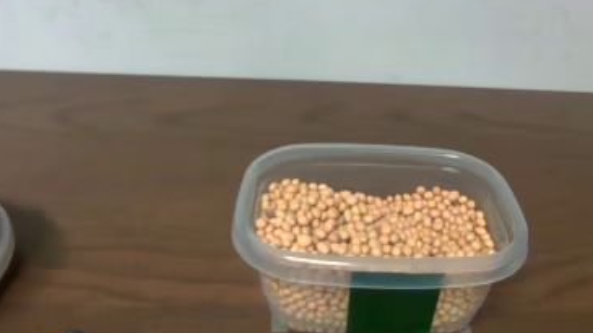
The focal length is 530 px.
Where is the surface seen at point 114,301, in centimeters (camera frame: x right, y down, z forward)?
(-11.0, 8.3, 33.1)

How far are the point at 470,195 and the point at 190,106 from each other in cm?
32.7

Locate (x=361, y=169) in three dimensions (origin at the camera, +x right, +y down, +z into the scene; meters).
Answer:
(0.043, 0.002, 0.342)

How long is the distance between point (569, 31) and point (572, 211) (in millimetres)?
274

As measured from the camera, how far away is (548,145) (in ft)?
1.631

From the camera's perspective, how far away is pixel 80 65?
0.623 meters

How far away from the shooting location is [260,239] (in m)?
0.268

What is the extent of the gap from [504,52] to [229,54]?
31.4 centimetres

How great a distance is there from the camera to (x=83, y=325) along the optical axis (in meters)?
0.315

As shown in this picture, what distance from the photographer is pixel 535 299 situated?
325mm

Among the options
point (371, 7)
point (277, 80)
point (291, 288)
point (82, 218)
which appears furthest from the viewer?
point (277, 80)

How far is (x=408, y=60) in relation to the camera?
0.606 meters

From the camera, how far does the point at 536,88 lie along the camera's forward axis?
0.614 metres

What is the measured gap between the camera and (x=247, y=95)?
58.4cm

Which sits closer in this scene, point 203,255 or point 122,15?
point 203,255

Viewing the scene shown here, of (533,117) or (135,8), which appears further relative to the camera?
(135,8)

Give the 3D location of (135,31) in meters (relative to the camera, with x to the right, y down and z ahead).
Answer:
(-0.172, -0.145, 0.601)

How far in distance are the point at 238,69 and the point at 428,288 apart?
16.79 inches

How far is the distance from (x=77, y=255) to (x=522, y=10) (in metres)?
0.504

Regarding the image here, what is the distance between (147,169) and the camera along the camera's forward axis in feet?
1.502

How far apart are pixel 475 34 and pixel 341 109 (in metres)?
0.180

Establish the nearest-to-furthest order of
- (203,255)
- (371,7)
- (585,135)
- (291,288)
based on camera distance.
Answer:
(291,288) → (203,255) → (585,135) → (371,7)

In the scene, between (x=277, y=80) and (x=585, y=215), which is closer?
(x=585, y=215)
